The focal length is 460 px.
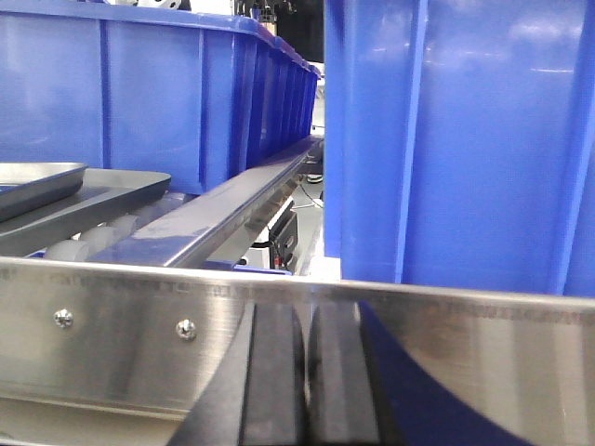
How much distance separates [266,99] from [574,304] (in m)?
0.434

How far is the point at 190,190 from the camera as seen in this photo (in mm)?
474

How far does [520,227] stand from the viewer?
0.207 metres

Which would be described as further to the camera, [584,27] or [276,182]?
[276,182]

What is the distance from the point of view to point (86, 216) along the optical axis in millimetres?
338

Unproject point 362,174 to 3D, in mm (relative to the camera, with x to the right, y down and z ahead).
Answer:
(30, -16, 214)

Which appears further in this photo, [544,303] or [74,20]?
[74,20]

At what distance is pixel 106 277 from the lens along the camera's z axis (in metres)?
0.205

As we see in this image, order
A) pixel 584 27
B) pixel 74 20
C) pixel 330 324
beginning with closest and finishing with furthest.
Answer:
pixel 330 324 < pixel 584 27 < pixel 74 20

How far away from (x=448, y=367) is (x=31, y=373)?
0.186 meters

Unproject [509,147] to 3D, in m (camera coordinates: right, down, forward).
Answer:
(0.091, -0.026, 0.198)

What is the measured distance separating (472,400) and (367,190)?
0.099 m

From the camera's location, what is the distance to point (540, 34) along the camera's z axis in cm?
18.4

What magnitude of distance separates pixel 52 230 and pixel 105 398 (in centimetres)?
14.2

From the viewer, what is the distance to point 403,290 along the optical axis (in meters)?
0.191

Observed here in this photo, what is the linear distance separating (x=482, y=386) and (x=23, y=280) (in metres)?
0.204

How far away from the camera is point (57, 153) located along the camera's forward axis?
46.9 centimetres

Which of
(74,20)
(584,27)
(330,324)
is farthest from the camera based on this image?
(74,20)

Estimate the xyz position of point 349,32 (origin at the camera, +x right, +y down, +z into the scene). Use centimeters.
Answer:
(2.2, -7.5, 19.7)

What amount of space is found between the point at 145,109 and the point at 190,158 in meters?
0.065

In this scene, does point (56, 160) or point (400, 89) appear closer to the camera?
point (400, 89)

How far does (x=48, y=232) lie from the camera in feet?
0.985

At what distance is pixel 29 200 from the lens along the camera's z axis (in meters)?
0.322
